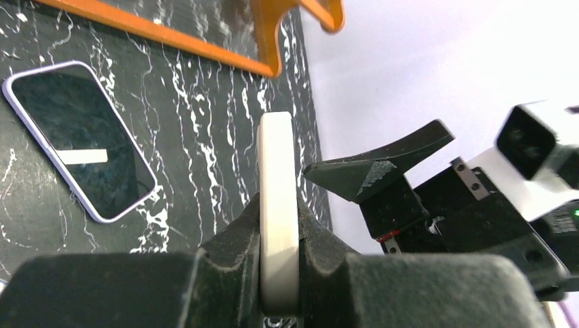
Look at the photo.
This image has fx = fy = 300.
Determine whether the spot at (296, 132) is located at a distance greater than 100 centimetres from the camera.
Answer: no
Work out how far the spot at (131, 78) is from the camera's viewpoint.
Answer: Looks like 13.4 inches.
